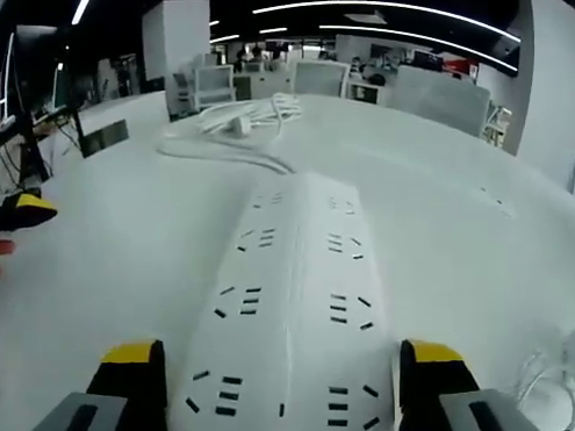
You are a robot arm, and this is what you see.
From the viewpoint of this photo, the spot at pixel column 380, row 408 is 7 cm away.
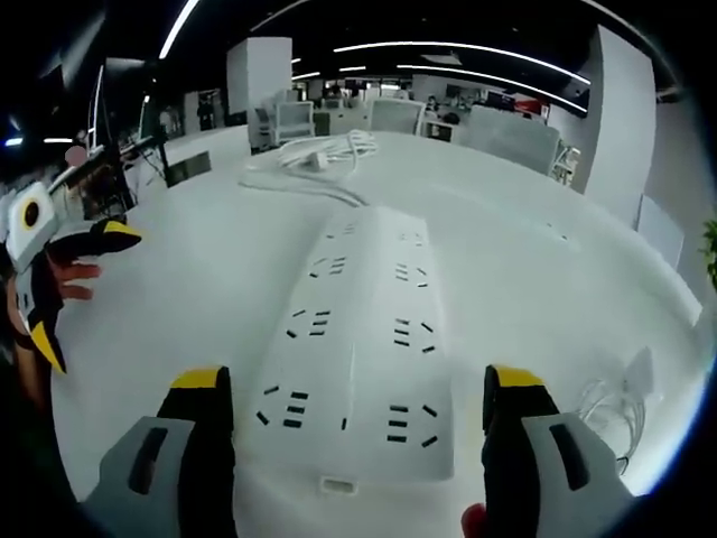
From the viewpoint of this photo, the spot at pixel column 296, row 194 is 32 cm away.
